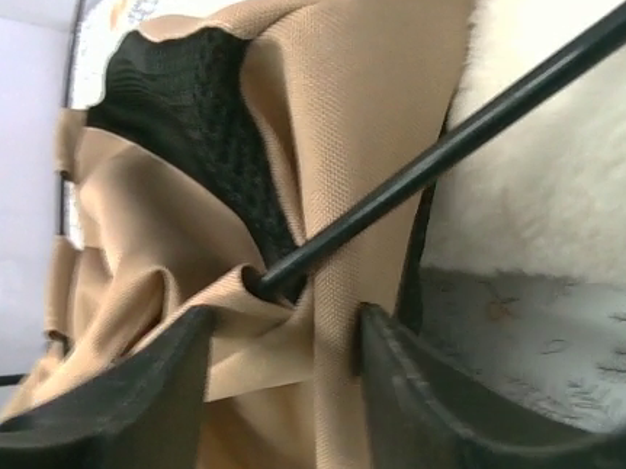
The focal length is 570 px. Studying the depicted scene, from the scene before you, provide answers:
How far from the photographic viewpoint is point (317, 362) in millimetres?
143

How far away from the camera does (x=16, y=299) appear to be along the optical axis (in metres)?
0.881

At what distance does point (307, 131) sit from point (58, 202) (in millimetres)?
860

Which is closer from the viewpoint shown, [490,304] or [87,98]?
[490,304]

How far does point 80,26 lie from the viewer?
2.772 ft

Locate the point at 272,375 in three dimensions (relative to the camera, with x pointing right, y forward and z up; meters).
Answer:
(-0.011, 0.151, -0.037)

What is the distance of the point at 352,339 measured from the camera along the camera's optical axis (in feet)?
0.464

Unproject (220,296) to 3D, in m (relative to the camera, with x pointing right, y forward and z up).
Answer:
(-0.023, 0.143, -0.016)

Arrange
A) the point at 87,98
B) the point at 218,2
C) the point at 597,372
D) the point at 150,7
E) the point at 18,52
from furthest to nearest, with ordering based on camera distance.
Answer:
the point at 18,52, the point at 87,98, the point at 150,7, the point at 218,2, the point at 597,372

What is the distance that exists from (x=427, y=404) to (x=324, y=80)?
84 millimetres

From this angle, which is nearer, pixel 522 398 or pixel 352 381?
pixel 352 381

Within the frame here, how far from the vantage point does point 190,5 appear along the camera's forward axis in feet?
1.691

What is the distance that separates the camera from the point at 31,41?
88.3 centimetres

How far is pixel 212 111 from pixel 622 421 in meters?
0.173

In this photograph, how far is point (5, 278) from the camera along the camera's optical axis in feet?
2.856

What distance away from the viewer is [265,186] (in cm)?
15.2

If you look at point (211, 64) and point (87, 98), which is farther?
point (87, 98)

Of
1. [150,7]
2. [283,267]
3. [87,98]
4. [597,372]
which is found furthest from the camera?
[87,98]

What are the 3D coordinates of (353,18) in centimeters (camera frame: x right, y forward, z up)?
(1.0, 13.9, 5.2)

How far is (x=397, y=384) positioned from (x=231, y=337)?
0.063 metres

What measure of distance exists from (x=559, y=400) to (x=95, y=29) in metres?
0.766

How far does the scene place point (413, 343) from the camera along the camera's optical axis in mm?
113

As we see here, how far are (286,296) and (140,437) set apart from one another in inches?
2.96
